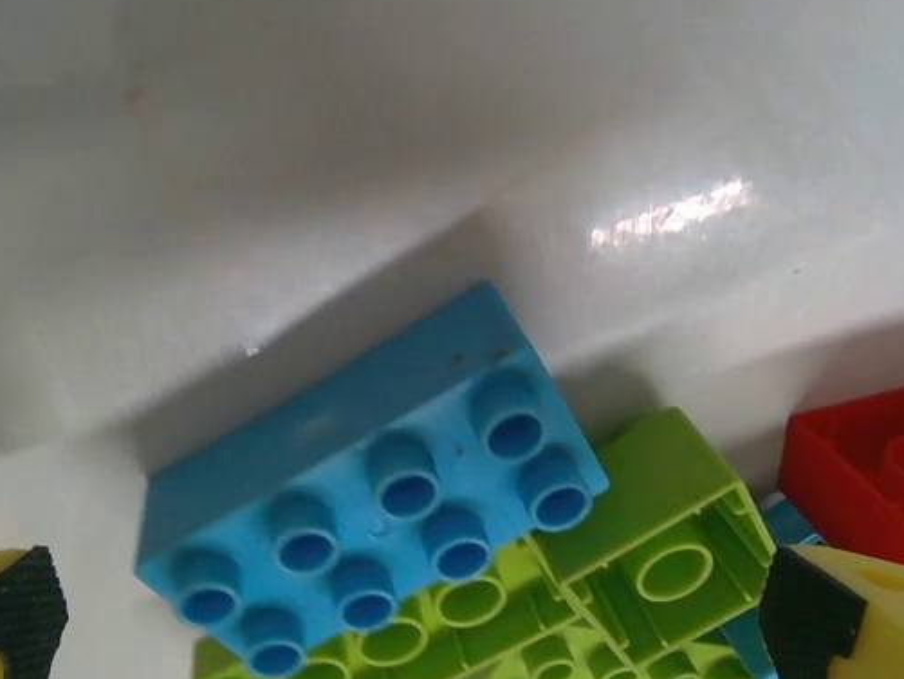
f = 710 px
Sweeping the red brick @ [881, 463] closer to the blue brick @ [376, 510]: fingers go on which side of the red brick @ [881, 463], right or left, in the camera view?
right

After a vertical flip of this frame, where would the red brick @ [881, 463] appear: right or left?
right

